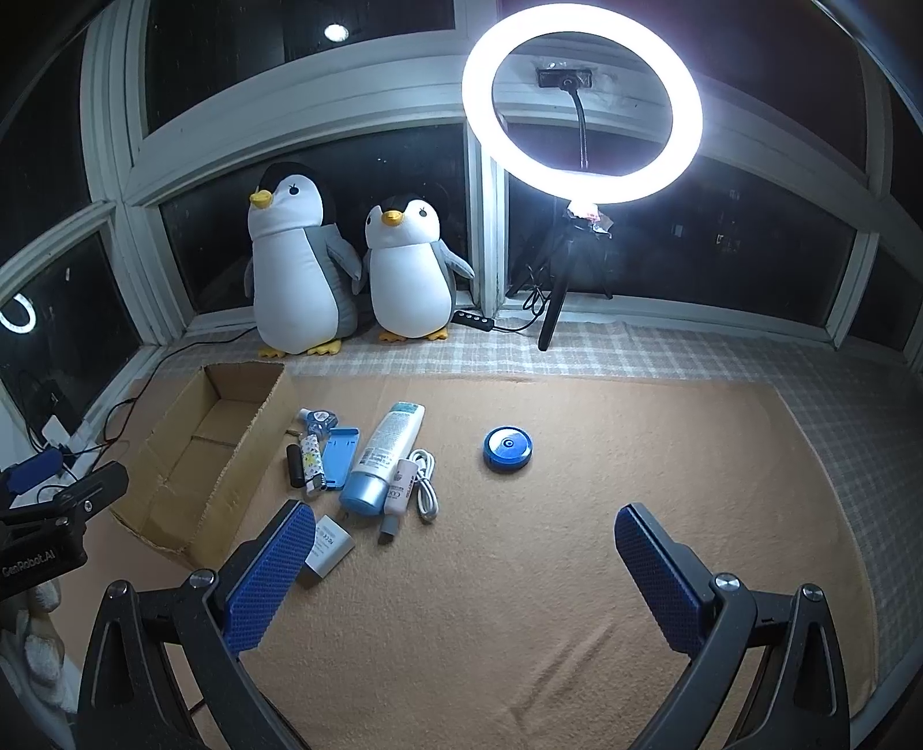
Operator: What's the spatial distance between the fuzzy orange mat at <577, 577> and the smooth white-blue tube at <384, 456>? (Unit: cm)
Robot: Close to 21 centimetres.
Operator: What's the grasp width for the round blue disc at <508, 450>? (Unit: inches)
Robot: About 2 inches across.
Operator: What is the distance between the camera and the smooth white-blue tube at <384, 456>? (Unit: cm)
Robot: The camera is 34 centimetres from the smooth white-blue tube at <384, 456>.
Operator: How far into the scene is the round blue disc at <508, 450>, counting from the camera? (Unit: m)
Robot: Estimated at 0.36 metres.
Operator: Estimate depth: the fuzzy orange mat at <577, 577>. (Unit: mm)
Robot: It's 266 millimetres away.
